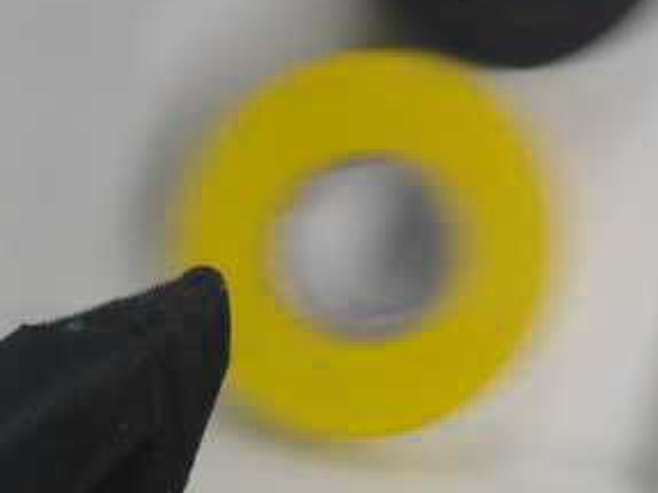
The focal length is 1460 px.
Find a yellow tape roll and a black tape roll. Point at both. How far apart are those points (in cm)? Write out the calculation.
Yellow tape roll: at (411, 108), depth ≈ 27.3 cm
Black tape roll: at (491, 19), depth ≈ 27.1 cm
Difference across the image ≈ 2.2 cm
Depth difference = 27.3 - 27.1 = 0.2 cm
Total distance = sqrt(difference across the image^2 + depth difference^2) = sqrt(2.2^2 + 0.2^2) = 2.2 cm
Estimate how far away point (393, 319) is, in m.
0.292
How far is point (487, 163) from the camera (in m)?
0.274
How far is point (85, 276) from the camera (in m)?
0.299
